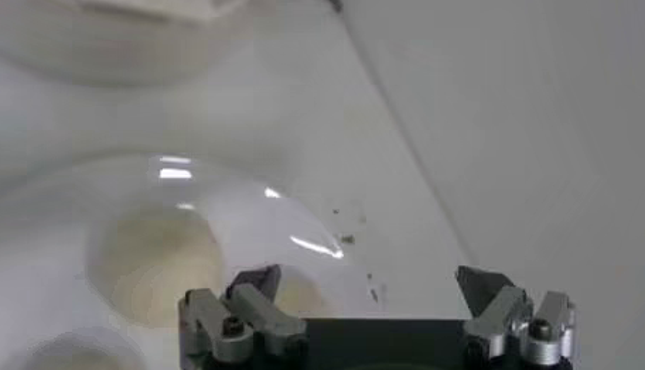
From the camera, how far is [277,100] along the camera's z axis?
0.441 meters

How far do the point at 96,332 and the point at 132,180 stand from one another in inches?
3.95

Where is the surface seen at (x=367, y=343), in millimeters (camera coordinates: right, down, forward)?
(15, 52, 153)

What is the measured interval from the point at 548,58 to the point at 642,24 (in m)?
0.087

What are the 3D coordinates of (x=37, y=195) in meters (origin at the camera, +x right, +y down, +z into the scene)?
(-0.175, 0.006, 0.294)

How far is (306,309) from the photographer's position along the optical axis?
0.365m

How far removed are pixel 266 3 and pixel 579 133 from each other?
0.341 metres

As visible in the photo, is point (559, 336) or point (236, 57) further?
point (236, 57)

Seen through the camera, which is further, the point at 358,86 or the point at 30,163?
the point at 358,86

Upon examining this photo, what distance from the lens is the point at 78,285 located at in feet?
0.977

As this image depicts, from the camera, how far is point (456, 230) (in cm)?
48.7

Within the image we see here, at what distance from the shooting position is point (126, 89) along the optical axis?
1.219ft

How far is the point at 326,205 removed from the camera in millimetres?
416

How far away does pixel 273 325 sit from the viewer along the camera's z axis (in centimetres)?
15.2

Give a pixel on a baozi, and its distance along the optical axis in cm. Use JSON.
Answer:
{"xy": [154, 264], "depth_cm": 32.5}

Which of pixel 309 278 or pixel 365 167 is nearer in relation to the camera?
pixel 309 278

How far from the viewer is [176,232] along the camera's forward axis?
1.112ft

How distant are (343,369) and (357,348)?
12 mm
